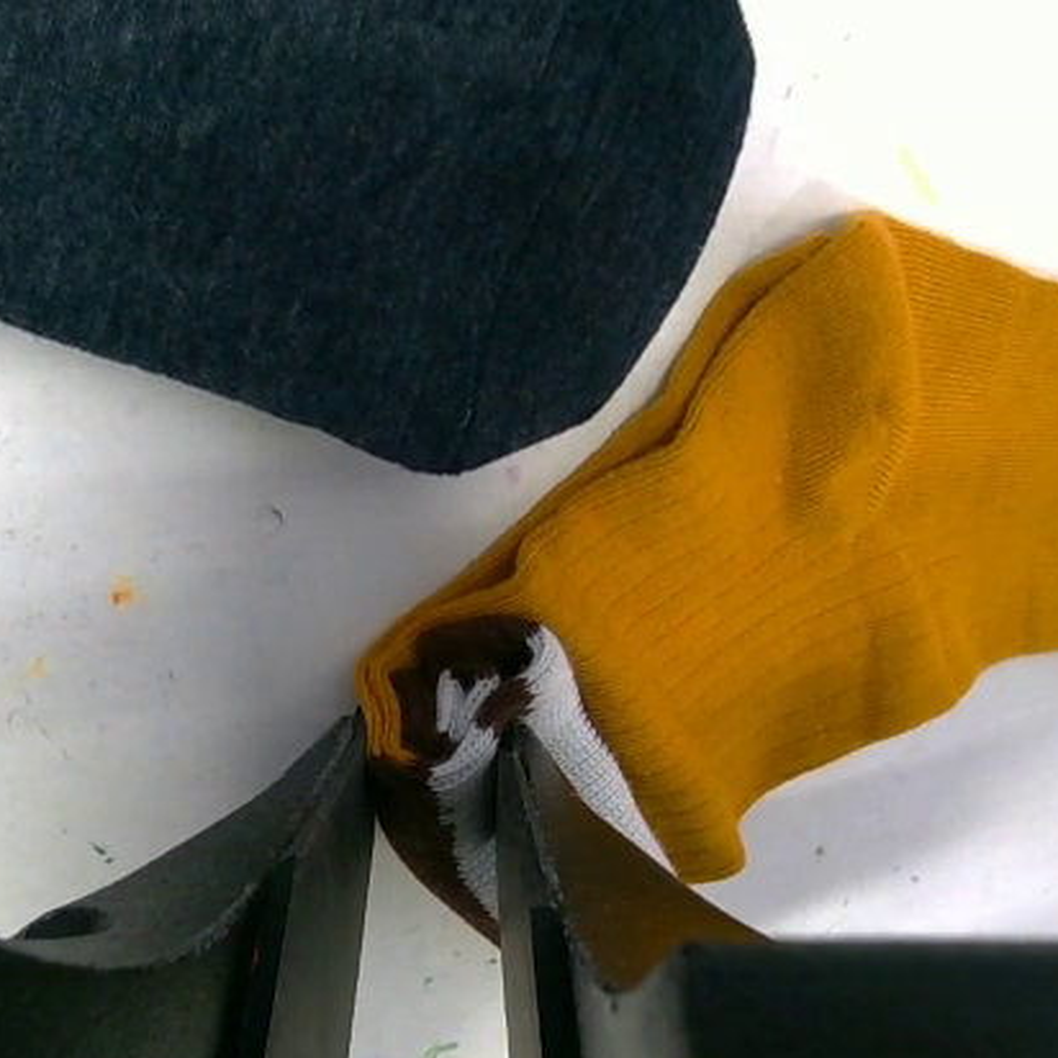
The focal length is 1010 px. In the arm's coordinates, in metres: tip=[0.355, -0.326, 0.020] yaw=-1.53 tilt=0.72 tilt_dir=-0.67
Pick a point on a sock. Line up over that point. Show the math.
Sock: pixel (401, 224)
Spot straight below the gripper: (434, 742)
Error right in the picture ≈ -0.004 m
Error up in the picture ≈ 0.071 m
Picture right, in the arm's axes = (cos(yaw), sin(yaw)) = (cos(-1.53), sin(-1.53)) = (0.041, -0.999)
Picture up, in the arm's axes = (-sin(yaw), cos(yaw)) = (0.999, 0.041)
Move = error right × picture right + error up × picture up = -0.004 × (0.041, -0.999) + 0.071 × (0.999, 0.041) = (0.071, 0.007) m
Target = tip + move = (0.355, -0.326) + (0.071, 0.007) = (0.426, -0.319) m
Length of the move = √(0.071² + 0.007²) = 0.071 m
Lined up before moving (within 0.02 m)? 0.071 ≥ 0.02, so no
